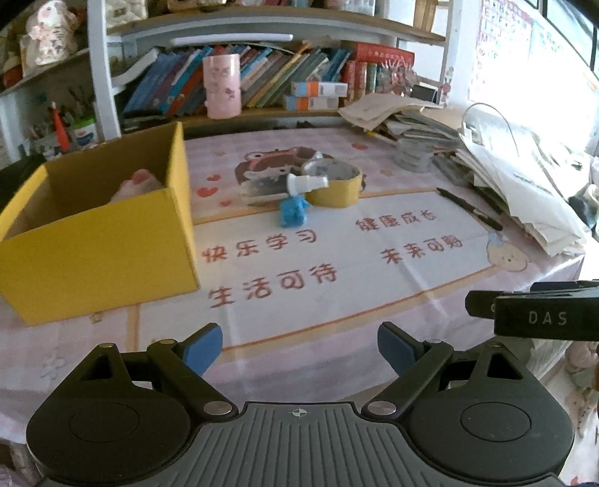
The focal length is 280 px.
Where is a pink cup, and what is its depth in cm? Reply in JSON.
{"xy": [222, 85], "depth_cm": 53.6}
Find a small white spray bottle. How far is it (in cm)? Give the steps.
Position in the image: (304, 182)
Opposite edges: (240, 195), (326, 177)
Size in the image = √((326 − 240)² + (195 − 177)²) = 88 px
Actual size ≈ 11.5 cm
Depth = focal length × actual size / size in the image = 280 × 11.5 / 88 = 36.6 cm
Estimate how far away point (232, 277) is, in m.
0.28
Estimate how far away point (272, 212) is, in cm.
37.0
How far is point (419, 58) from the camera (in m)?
0.81
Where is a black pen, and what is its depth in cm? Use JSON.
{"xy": [469, 209], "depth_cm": 41.1}
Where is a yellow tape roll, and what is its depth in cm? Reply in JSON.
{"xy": [335, 185], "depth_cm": 36.5}
